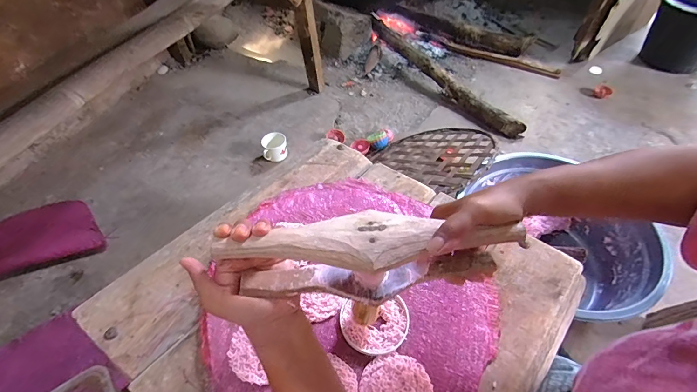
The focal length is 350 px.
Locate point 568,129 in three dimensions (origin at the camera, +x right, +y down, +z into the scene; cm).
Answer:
(77.1, -23.5, 122.4)

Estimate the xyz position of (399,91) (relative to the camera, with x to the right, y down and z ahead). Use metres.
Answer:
(0.206, -0.421, 1.397)

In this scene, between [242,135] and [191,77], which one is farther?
[191,77]

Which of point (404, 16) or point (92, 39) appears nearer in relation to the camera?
point (92, 39)

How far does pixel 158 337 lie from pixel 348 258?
0.309m

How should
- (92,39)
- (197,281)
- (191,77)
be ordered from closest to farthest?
(197,281)
(92,39)
(191,77)

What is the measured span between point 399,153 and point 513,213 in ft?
2.548

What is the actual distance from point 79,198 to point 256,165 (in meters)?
0.519

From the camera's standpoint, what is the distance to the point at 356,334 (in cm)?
43.8

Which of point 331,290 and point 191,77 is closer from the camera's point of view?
point 331,290

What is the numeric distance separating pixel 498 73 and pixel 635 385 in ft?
4.630

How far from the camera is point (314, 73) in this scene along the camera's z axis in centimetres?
133.4

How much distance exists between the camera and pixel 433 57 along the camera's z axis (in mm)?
1562

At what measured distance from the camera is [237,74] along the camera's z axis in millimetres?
1475

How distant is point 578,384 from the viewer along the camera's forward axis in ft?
0.937

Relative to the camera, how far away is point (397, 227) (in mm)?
329

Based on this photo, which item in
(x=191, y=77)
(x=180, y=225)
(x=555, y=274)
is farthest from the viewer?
(x=191, y=77)

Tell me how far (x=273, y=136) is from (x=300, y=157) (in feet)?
1.389

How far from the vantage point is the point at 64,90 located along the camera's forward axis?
2.346ft

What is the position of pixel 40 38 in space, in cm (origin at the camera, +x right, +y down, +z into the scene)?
(-93.4, -47.8, 105.6)

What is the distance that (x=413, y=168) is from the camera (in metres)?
0.947

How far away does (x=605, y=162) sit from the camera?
0.356 metres
